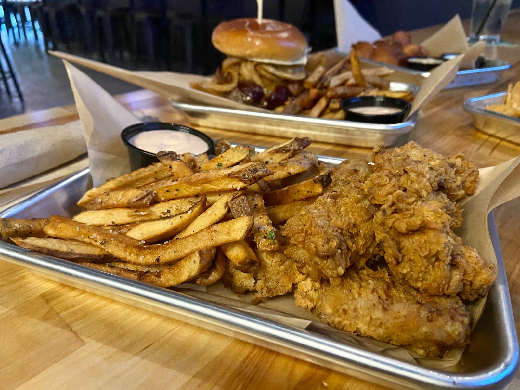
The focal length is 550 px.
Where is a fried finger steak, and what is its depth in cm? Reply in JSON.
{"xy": [388, 311], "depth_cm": 32.3}
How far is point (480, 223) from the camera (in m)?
0.371
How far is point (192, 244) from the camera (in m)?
0.348
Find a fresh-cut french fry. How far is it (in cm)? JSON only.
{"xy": [148, 251], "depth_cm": 35.7}
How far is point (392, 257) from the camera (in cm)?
33.6
